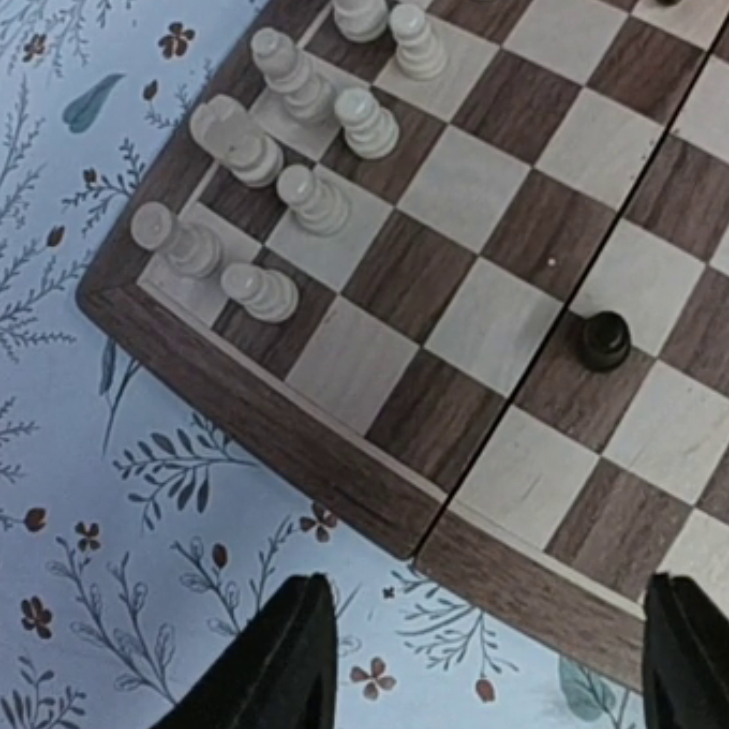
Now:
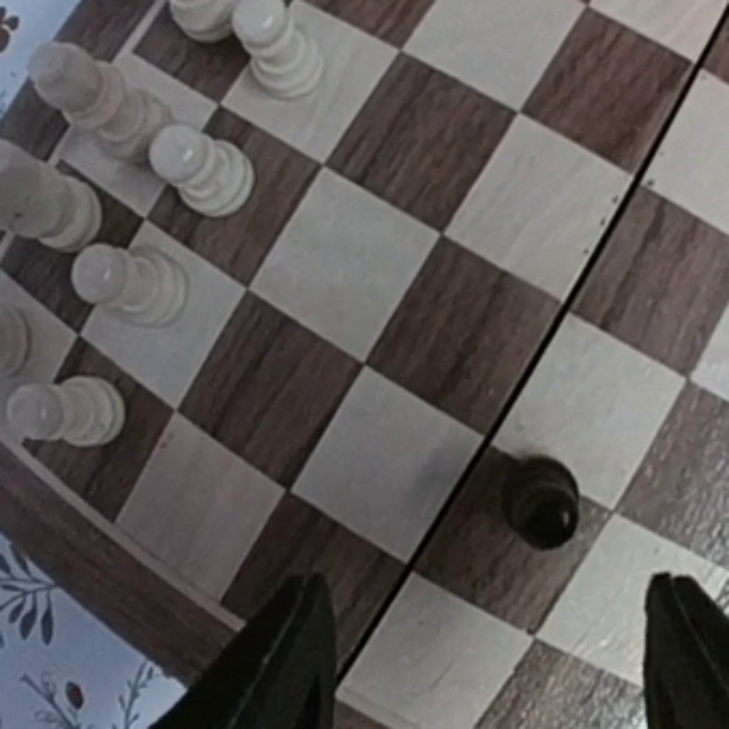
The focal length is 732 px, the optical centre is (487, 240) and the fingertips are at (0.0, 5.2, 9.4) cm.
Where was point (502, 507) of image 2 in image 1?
[577, 353]
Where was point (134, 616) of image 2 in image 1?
[293, 454]
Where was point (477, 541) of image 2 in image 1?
[559, 379]
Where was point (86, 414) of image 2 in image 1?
[273, 293]
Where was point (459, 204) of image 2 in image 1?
[545, 147]
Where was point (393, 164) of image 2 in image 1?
[498, 121]
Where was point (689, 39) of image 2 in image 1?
[702, 35]
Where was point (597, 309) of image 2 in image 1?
[641, 216]
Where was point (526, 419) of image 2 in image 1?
[593, 290]
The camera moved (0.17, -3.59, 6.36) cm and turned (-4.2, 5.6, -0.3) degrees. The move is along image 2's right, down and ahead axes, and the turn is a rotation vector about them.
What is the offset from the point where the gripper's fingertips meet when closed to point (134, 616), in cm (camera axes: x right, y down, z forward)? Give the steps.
Match in image 1: (293, 454)
Lens distortion: too large to triangulate
Depth ≈ 13.3 cm
Right of the camera ≈ -7.7 cm
Down from the camera ≈ 8.2 cm
From the fingertips = (right, down, depth) − fingertips = (-7.7, 8.2, 13.3) − (0.0, 5.2, 9.4) = (-7.7, 3.0, 3.9) cm
Between the fingers? no
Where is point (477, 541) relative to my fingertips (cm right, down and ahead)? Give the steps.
Match in image 1: (559, 379)
Lens distortion: significant, but it mostly cancels in the depth
Corrected for the turn = (559, 379) rotated by (4.2, -5.6, 0.3) degrees = (486, 324)
Parallax in y = 324 − 541 = -217 px
Pixels from centre = 324 − 240 = 84 px
Depth = (focal length × move down − pixels from centre × move ahead) / parallax = (732 × (-3.59) − 84 × 6.36) / (-217) = (-2627.88 − 534.24) / (-217) = -3162.12 / (-217) = 14.6 cm
Right of the camera ≈ -0.2 cm
Down from the camera ≈ 6.4 cm
From the fingertips = (right, down, depth) − fingertips = (-0.2, 6.4, 14.6) − (0.0, 5.2, 9.4) = (-0.2, 1.2, 5.2) cm
Between the fingers? no
